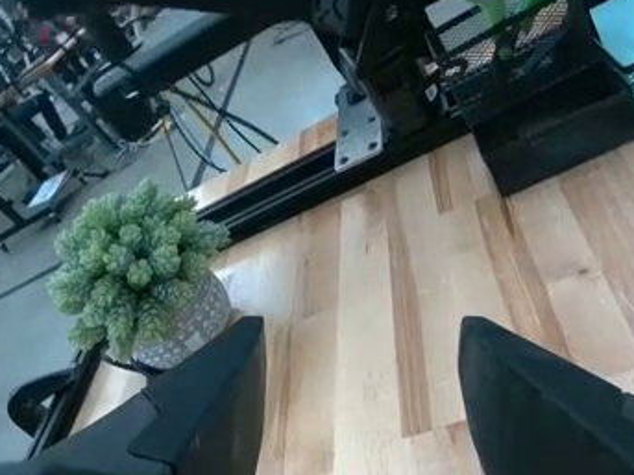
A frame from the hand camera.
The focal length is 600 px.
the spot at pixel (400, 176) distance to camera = 53.5 cm
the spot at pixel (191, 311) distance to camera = 46.0 cm
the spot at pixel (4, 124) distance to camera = 365.6 cm
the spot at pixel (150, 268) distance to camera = 43.0 cm
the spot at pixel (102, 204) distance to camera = 45.6 cm
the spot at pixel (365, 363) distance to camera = 39.0 cm
